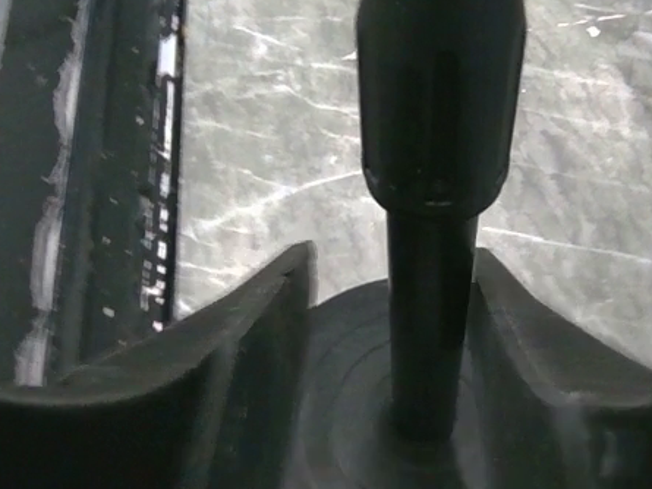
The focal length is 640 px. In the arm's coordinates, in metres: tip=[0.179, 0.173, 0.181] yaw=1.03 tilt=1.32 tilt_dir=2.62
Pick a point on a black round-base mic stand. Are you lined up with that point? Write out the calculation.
Black round-base mic stand: pixel (389, 463)
Where the gripper would land if lowered straight down: (387, 262)
Offset right in the picture ≈ -0.003 m
Offset up in the picture ≈ -0.042 m
Picture right, in the arm's axes = (cos(yaw), sin(yaw)) = (cos(1.03), sin(1.03)) = (0.515, 0.857)
Picture up, in the arm's axes = (-sin(yaw), cos(yaw)) = (-0.857, 0.515)
Move = offset right × picture right + offset up × picture up = -0.003 × (0.515, 0.857) + (-0.042) × (-0.857, 0.515) = (0.034, -0.024) m
New position = tip + move = (0.179, 0.173) + (0.034, -0.024) = (0.213, 0.149) m
Length of the move = √(0.034² + (-0.024)²) = 0.042 m
Lined up (within 0.02 m)? 0.042 ≥ 0.02, so no
